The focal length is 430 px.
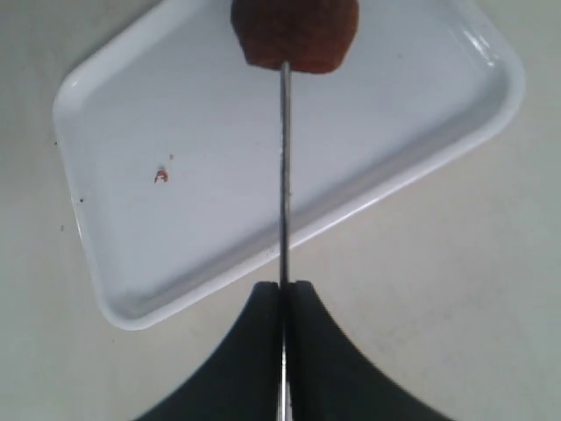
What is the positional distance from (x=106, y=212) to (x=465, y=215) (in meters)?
0.206

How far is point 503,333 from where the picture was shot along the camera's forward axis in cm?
18.0

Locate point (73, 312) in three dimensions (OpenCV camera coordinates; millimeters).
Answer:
(-129, 75, 272)

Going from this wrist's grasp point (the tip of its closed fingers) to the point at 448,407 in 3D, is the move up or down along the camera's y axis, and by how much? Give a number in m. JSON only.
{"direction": "down", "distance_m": 0.056}

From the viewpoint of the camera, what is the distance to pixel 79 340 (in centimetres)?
26.6

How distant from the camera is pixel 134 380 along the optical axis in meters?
0.245

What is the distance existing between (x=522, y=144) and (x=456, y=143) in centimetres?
2.7

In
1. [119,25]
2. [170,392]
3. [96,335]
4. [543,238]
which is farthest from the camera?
[119,25]

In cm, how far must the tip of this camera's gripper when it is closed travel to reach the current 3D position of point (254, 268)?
10.3

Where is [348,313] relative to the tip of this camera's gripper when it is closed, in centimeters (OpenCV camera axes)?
(3.1, 2.4, 8.5)

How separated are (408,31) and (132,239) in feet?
0.633

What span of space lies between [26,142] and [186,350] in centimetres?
20.4

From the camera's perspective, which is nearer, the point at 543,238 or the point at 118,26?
the point at 543,238

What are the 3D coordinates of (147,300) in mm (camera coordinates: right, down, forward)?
(-75, 61, 248)

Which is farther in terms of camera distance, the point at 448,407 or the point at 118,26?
the point at 118,26

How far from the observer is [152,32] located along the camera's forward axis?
28.5cm

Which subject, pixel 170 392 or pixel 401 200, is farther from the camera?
pixel 170 392

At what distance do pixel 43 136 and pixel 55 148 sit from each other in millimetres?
19

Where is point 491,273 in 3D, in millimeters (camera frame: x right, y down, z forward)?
(90, 34, 186)

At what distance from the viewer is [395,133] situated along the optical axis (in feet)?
0.695

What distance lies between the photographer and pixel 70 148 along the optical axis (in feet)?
0.979

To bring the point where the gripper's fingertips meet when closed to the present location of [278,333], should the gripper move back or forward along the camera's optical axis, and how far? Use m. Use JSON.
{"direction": "back", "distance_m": 0.028}

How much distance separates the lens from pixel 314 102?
0.763 ft

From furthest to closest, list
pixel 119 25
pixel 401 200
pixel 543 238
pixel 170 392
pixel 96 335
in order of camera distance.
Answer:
pixel 119 25
pixel 96 335
pixel 170 392
pixel 401 200
pixel 543 238

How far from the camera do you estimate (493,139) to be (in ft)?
0.644

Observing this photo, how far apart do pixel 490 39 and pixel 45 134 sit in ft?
0.961

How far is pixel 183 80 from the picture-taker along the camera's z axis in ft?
0.890
